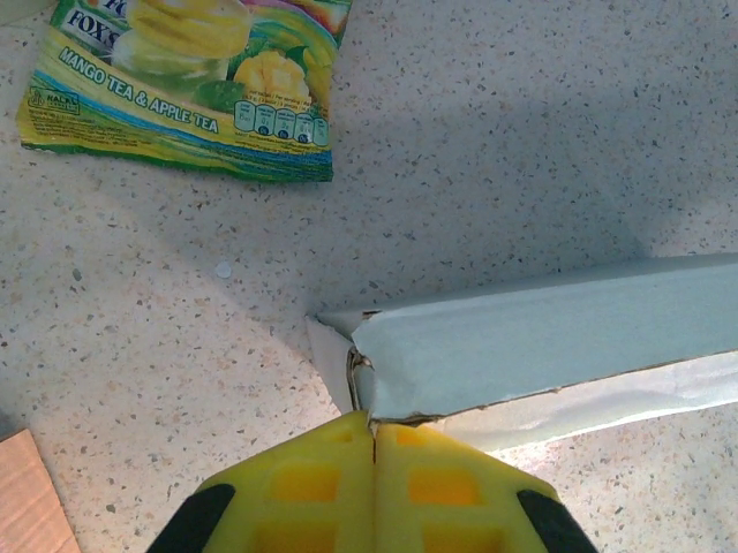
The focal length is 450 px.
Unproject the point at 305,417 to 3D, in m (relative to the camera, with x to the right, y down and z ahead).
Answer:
(-0.031, 0.068, 0.216)

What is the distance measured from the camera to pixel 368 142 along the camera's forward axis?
0.754 feet

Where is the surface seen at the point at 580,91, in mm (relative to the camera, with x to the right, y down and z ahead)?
(121, -106, 255)

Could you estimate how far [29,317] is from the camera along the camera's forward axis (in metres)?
0.196

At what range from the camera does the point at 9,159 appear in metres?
0.198

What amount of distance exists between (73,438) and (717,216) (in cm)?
36.6

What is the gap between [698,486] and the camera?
255 millimetres

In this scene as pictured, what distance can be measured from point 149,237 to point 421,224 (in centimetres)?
13.2

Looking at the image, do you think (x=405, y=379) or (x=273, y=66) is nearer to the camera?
(x=405, y=379)

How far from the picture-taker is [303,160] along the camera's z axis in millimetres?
198

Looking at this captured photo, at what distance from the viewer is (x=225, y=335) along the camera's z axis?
0.693 ft

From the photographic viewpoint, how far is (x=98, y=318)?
7.92 inches

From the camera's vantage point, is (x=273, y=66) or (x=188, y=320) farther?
(x=188, y=320)

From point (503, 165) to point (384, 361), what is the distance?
0.185m

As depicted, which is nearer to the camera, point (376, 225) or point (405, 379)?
point (405, 379)

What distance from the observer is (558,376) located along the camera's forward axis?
0.318 feet

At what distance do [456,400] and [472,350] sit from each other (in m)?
0.012

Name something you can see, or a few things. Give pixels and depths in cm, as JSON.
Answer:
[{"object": "box", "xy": [554, 334], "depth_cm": 10.2}]
